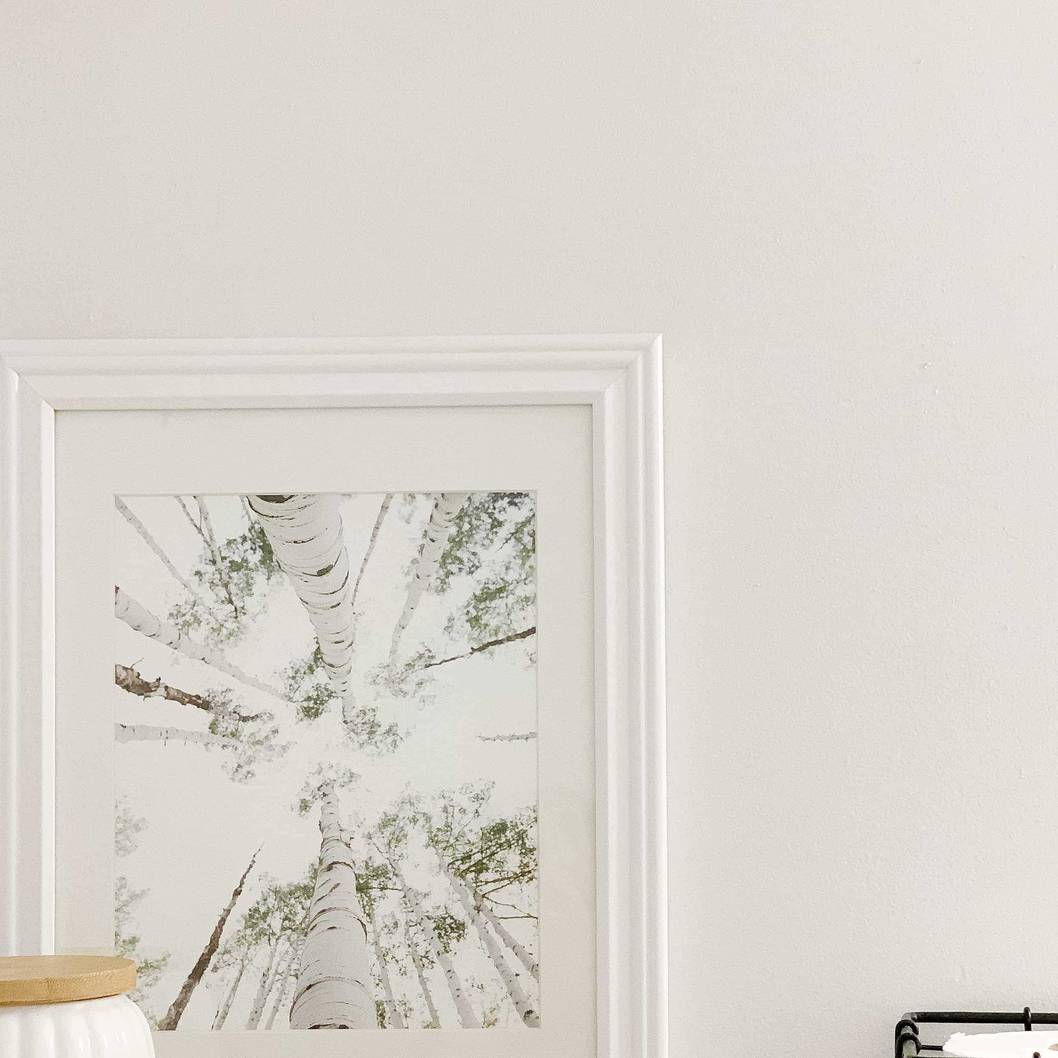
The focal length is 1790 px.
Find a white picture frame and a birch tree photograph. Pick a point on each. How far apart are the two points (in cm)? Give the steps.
White picture frame: pixel (616, 679), depth ≈ 85.7 cm
Birch tree photograph: pixel (327, 761), depth ≈ 86.2 cm
Difference across the image ≈ 14.4 cm
Depth difference = 86.2 - 85.7 = 0.5 cm
Total distance = √(difference across the image² + depth difference²) = √(14.4² + 0.5²) = 14.4 cm
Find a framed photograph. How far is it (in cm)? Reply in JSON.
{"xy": [343, 732], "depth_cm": 86.2}
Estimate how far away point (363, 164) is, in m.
0.867
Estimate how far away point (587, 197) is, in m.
0.866
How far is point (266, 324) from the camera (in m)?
0.866
